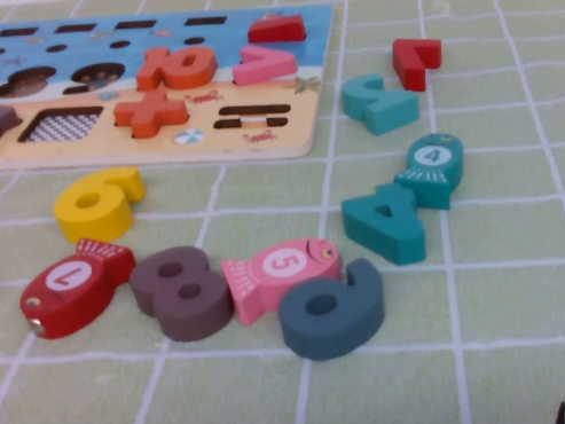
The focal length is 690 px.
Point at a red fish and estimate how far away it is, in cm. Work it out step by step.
Location: (70, 295)
Edge pixels: (31, 327), (125, 248)
Size in the image = sqrt((125 - 31)^2 + (327 - 248)^2) = 123 px
True size ≈ 4.1 cm
Distance from the camera = focal length * true size / size in the image = 690 * 4.1 / 123 = 23.0 cm
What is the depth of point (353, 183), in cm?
29.7
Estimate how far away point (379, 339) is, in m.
0.224
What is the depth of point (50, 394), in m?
0.214
